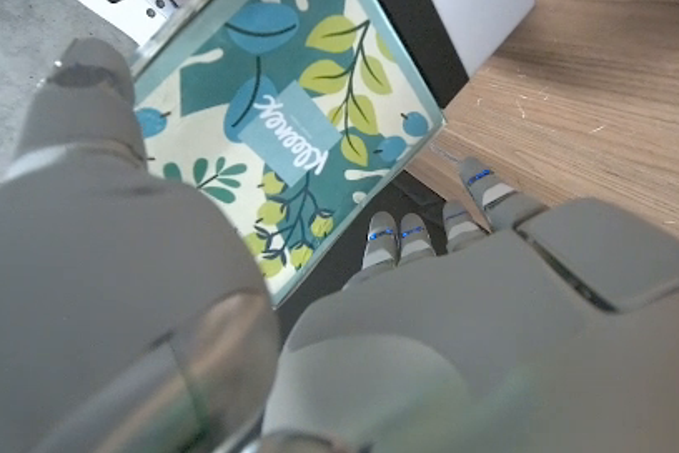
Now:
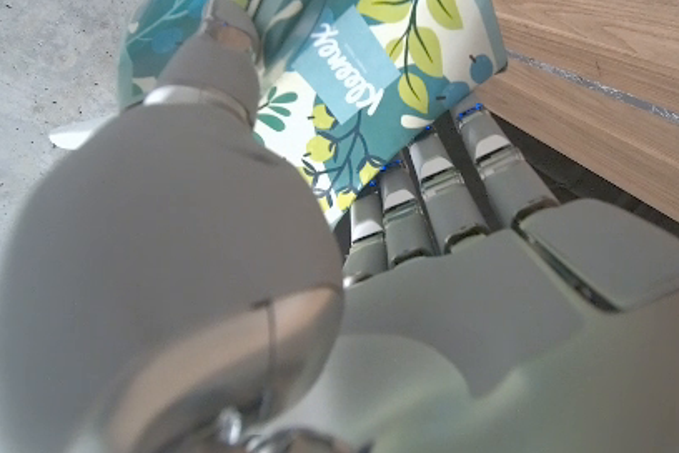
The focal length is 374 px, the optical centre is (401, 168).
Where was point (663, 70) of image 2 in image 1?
[567, 195]
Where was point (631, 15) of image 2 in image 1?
[532, 147]
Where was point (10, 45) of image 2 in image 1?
out of view
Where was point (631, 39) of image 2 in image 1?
[537, 165]
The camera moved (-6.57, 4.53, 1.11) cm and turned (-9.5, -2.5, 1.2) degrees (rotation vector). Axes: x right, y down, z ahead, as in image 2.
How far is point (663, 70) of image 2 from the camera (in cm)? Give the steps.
In image 1: (567, 195)
Lens distortion: small, but non-square pixels can throw off triangulation
Depth ≈ 35.3 cm
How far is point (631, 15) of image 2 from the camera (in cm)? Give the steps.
In image 1: (532, 147)
Lens distortion: small, but non-square pixels can throw off triangulation
Depth ≈ 33.1 cm
